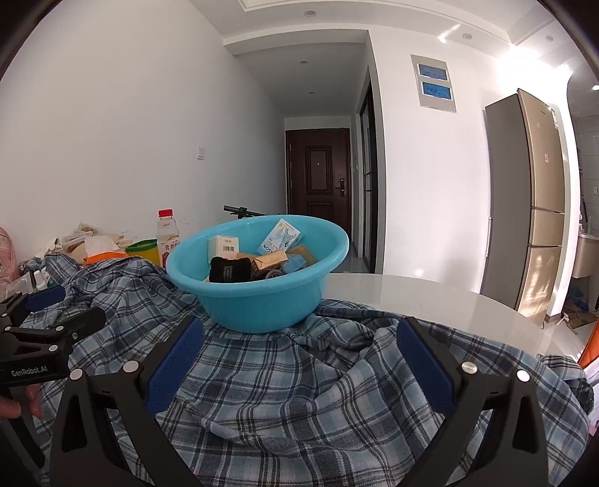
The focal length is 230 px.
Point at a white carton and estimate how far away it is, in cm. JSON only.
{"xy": [224, 245], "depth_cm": 43.4}
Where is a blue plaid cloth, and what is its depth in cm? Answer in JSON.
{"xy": [292, 393], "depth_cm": 20.8}
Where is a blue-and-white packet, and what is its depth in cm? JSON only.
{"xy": [280, 236], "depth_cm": 47.4}
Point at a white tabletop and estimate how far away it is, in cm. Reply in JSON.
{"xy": [431, 300], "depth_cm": 42.0}
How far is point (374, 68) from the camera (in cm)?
130.0
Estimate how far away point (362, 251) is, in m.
3.420
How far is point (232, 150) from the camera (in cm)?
189.0
